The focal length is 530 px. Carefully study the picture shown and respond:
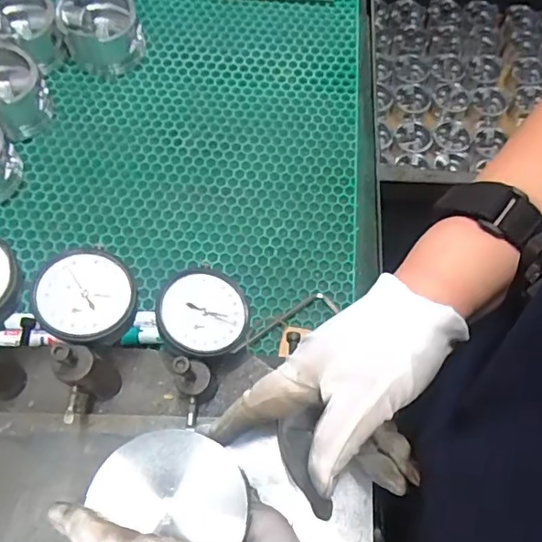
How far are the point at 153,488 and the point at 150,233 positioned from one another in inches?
12.74

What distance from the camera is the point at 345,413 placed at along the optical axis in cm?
23.8

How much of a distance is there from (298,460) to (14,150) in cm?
45.3

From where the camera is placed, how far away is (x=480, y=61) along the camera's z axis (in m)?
1.36

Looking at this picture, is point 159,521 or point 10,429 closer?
point 159,521

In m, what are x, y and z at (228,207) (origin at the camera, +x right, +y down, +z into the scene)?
(-0.040, -0.060, 0.547)

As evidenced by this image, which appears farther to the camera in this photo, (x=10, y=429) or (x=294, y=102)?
(x=294, y=102)

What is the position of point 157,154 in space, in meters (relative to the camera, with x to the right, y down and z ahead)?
(-0.114, -0.115, 0.579)

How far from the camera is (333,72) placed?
0.63m

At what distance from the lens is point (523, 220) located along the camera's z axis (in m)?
0.26

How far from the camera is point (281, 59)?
646 millimetres

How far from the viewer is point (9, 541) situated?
293 millimetres

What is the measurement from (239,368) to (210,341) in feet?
0.12

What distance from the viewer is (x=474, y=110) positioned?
126.5cm

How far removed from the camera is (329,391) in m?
0.25

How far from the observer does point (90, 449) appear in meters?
0.31

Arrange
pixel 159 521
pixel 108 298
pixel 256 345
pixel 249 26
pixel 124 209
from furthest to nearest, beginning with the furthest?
pixel 249 26 → pixel 124 209 → pixel 256 345 → pixel 108 298 → pixel 159 521

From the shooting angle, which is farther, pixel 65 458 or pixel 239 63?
pixel 239 63

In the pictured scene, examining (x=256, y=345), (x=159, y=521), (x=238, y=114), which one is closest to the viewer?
(x=159, y=521)

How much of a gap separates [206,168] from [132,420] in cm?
31.8

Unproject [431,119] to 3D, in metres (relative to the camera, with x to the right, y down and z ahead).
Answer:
(0.374, -0.340, 1.255)

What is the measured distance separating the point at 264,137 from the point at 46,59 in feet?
0.86

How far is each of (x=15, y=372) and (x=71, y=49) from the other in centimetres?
42.6
